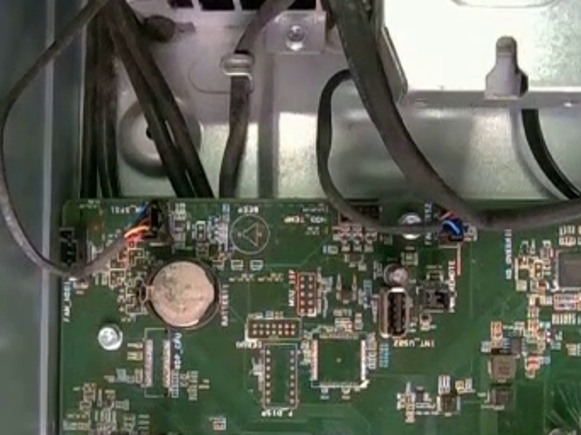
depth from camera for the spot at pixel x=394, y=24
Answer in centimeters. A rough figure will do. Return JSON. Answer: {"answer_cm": 13}
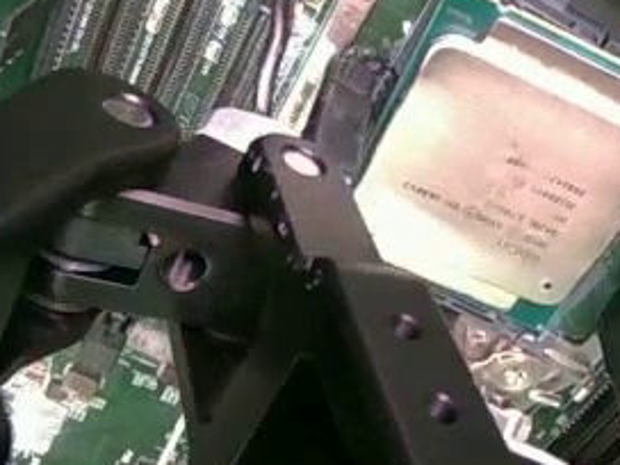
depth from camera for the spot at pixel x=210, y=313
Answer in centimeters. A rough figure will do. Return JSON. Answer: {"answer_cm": 11}
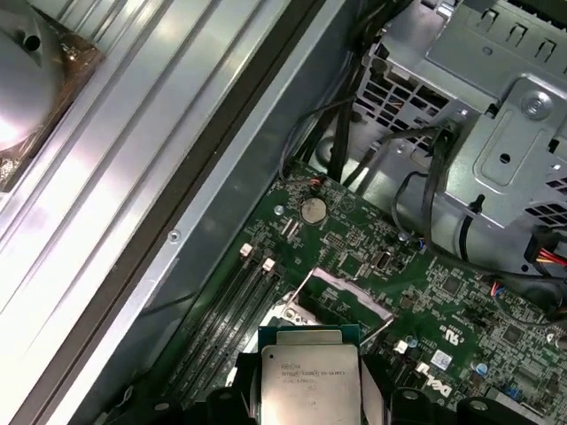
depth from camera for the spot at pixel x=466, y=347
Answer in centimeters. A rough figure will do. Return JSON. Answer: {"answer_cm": 27}
